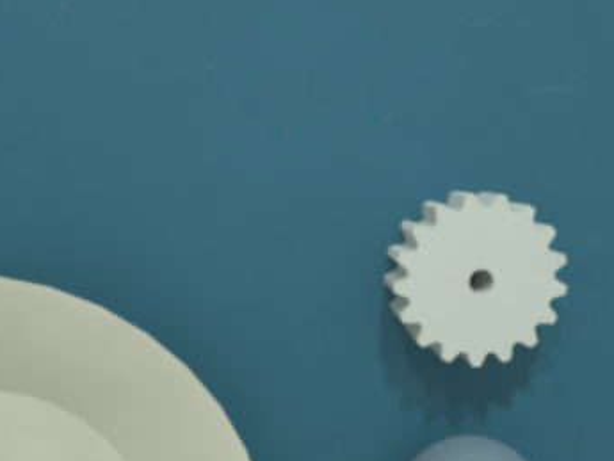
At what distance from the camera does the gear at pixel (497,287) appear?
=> approx. 20cm
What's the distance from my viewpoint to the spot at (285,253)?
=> approx. 21cm
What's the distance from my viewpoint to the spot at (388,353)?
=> approx. 22cm
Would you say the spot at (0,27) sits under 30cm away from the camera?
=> yes
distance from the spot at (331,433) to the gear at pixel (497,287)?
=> approx. 7cm
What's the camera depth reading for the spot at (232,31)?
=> approx. 21cm
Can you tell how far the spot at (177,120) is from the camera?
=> approx. 21cm
